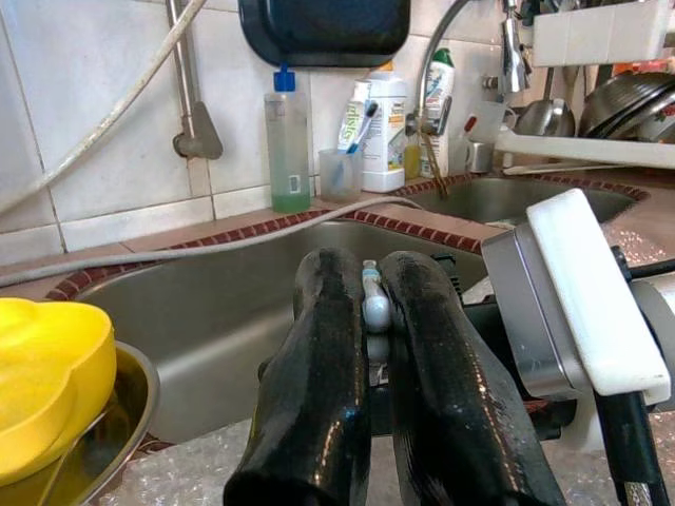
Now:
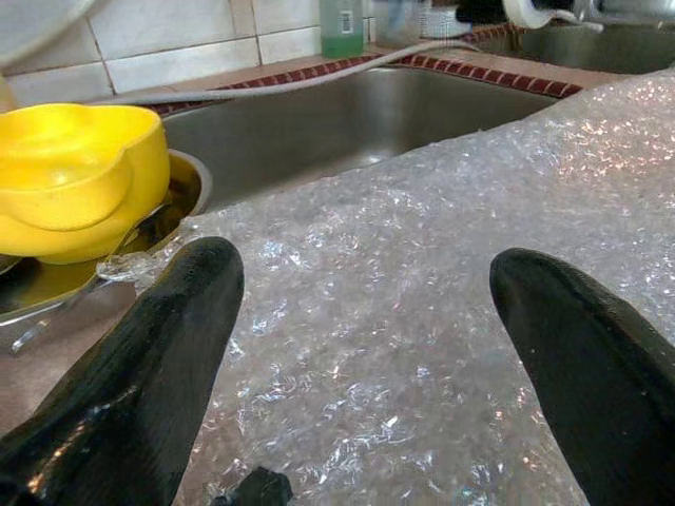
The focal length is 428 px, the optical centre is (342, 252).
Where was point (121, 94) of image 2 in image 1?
[73, 253]
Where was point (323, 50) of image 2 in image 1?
[273, 204]
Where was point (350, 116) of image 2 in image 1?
[299, 265]
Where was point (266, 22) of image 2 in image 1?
[220, 183]
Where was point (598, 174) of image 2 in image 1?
hidden
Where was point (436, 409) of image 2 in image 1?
out of view
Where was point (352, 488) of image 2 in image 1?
out of view
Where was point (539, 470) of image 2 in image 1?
out of view
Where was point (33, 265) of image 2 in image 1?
out of view
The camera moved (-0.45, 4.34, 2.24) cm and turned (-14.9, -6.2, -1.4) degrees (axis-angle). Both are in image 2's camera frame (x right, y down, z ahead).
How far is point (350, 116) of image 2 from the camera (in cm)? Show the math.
Match in image 1: (299, 265)
Lens distortion: small
Without the rotation = (299, 265) rotated by (14.9, 6.2, 1.4) degrees = (346, 152)
Disparity in y = 152 - 116 = 36 px
Pixels from centre = 152 - 252 = -100 px
Depth = (focal length * move down - pixels from centre * move ahead) / disparity = (428 * 4.34 - (-100) * 2.24) / 36 = (1857.52 - (-224)) / 36 = 2081.52 / 36 = 57.8 cm
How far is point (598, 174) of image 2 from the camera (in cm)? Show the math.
Match in image 1: hidden, so can't triangulate
Estimated depth ≈ 20.5 cm
